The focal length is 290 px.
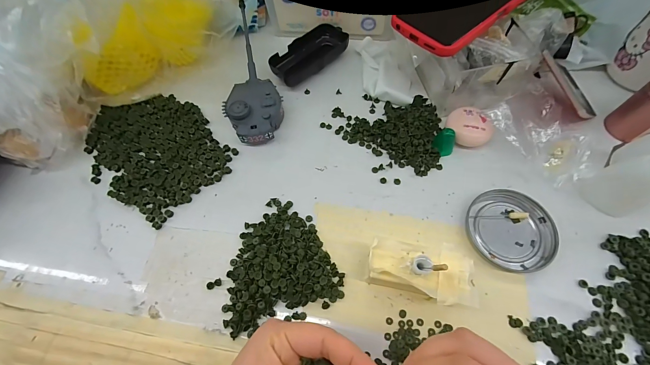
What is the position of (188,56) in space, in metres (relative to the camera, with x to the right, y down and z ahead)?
(-0.185, -0.171, 0.388)

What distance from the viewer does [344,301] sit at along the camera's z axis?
259 millimetres

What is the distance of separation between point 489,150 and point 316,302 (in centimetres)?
24.8

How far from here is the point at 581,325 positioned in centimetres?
24.0

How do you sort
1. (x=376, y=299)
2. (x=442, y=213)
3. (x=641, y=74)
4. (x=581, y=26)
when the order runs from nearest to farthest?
(x=376, y=299) < (x=442, y=213) < (x=641, y=74) < (x=581, y=26)

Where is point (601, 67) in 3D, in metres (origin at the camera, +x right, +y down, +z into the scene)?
(0.350, -0.146, 0.364)

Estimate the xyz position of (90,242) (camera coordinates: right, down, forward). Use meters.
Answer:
(-0.242, 0.063, 0.297)

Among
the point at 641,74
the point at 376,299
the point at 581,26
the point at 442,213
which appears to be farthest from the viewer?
the point at 581,26

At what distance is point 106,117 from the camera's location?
36.5cm

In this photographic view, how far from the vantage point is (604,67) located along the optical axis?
0.36 meters

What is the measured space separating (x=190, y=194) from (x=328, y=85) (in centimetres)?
21.6

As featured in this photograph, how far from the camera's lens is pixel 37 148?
31.9cm

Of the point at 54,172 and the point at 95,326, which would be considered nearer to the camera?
the point at 95,326

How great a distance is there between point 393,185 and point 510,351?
171 millimetres

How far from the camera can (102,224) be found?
1.000ft

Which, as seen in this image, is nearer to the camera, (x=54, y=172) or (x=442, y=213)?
(x=442, y=213)

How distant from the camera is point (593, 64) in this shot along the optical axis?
361mm

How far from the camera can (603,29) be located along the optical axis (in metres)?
0.35

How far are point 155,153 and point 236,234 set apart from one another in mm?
149

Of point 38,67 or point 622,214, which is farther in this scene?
point 38,67

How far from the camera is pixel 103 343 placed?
250mm

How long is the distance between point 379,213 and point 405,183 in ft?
0.15

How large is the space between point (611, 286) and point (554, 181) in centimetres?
10.4
